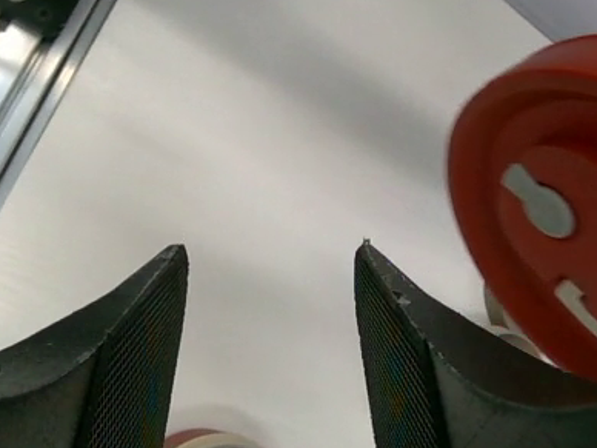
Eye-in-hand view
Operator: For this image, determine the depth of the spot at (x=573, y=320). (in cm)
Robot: 19.9cm from the camera.
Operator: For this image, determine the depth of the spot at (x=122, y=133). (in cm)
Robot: 42.3cm from the camera.
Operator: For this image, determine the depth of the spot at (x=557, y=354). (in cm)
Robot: 20.8cm from the camera.
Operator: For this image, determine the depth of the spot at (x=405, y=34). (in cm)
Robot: 58.8cm from the camera.
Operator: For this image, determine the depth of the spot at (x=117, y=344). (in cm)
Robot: 9.0cm from the camera.
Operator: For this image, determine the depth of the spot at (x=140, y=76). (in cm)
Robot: 43.5cm from the camera.
